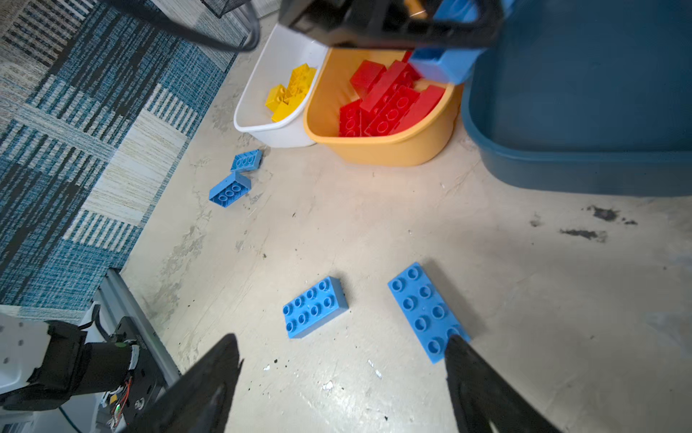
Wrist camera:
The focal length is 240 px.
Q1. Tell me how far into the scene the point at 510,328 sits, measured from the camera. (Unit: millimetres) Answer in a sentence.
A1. I'd say 176 millimetres.

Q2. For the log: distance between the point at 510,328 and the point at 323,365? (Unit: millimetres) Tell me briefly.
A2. Estimated: 164 millimetres.

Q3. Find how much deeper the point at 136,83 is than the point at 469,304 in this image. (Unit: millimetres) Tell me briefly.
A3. Approximately 380 millimetres.

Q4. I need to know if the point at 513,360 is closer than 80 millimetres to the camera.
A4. no

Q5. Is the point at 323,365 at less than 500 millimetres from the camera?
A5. yes

